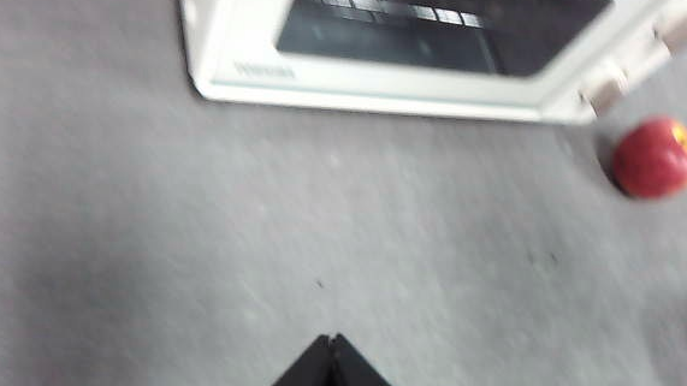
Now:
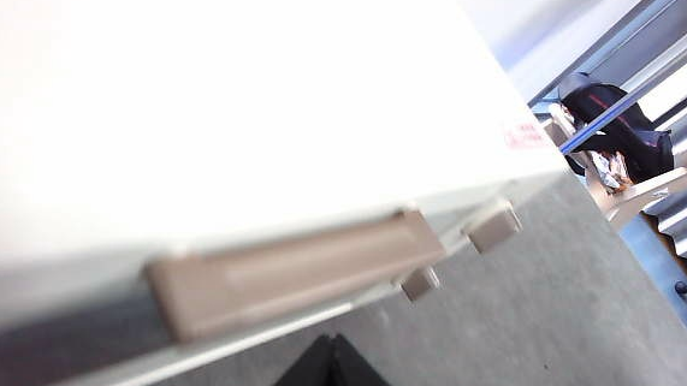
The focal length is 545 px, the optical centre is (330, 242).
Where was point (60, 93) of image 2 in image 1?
out of view
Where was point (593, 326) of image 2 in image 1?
out of view
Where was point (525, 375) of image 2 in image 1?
out of view
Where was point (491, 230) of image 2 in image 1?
[686, 23]
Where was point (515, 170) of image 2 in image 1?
out of view
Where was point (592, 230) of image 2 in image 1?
out of view
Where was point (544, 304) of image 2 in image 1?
out of view
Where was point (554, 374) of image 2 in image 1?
out of view
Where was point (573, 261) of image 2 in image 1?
out of view
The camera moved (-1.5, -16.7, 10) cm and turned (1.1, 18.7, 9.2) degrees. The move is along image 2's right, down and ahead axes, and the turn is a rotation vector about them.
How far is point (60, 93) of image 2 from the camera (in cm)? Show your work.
Match in image 1: out of view, so can't triangulate
Estimated depth ~ 16.4 cm
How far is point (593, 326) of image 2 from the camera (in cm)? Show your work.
Match in image 1: out of view, so can't triangulate
Estimated depth ~ 66.7 cm
